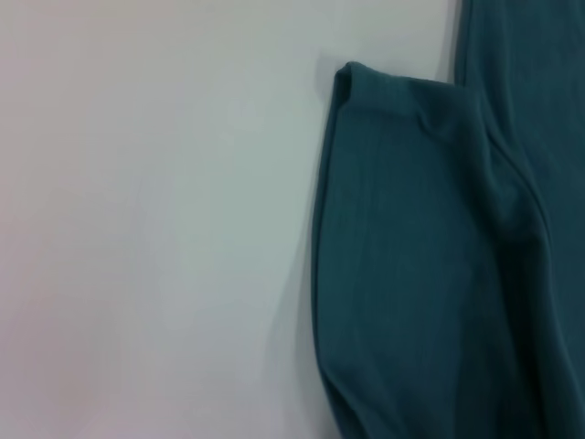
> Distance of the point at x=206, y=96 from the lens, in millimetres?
211mm.
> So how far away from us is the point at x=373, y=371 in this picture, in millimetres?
210mm.
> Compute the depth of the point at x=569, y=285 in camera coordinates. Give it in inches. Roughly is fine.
10in.
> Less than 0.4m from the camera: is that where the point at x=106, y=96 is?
Yes.
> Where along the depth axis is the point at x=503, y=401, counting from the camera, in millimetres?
232mm.
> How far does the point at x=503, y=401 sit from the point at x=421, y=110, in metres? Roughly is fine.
0.13m.
